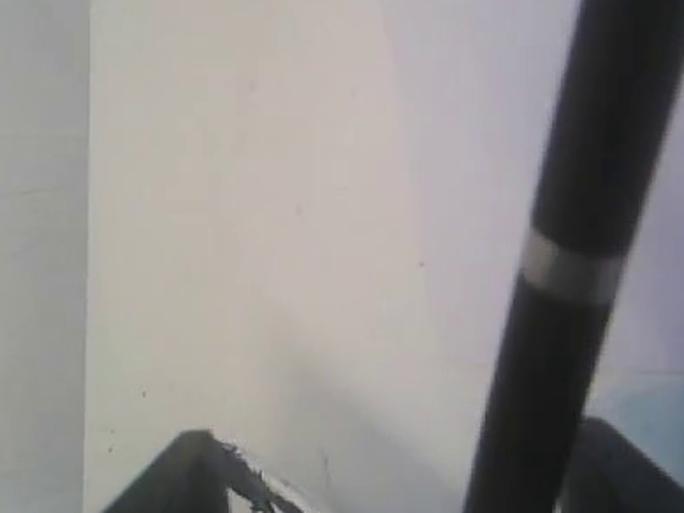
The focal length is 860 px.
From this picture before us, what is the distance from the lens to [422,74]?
0.182 meters

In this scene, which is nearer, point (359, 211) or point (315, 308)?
point (359, 211)

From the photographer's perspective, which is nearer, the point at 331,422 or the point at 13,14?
the point at 331,422

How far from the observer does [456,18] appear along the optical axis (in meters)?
0.169

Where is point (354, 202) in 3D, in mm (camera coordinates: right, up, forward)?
(3, 13, 218)

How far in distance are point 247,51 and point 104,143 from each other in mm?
246

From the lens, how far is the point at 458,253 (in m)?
0.177

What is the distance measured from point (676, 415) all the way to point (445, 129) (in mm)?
75

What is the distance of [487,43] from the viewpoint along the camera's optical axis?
0.525 ft

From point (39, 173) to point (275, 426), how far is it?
38.8 cm

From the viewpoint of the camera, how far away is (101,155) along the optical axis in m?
0.512

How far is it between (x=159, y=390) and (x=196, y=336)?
8.8cm

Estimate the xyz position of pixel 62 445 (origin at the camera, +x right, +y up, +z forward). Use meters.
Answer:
(-0.243, -0.165, 0.769)

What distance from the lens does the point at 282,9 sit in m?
0.245

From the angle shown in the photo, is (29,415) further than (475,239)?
Yes

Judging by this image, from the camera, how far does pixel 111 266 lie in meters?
0.523

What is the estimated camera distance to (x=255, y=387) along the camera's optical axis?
0.304 m
